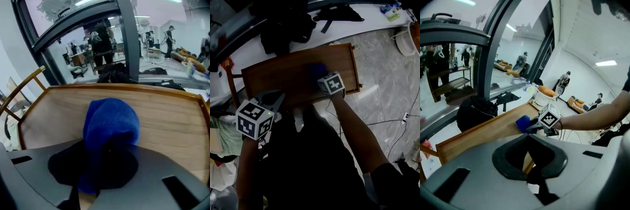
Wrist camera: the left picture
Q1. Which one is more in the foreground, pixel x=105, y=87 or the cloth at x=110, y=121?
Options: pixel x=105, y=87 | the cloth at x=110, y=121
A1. the cloth at x=110, y=121

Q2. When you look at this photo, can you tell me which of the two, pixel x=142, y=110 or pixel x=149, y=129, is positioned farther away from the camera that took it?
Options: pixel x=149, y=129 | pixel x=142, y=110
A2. pixel x=142, y=110

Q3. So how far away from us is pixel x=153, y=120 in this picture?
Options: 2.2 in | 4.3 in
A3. 4.3 in

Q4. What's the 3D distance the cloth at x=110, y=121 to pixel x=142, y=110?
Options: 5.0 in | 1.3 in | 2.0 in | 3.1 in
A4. 3.1 in

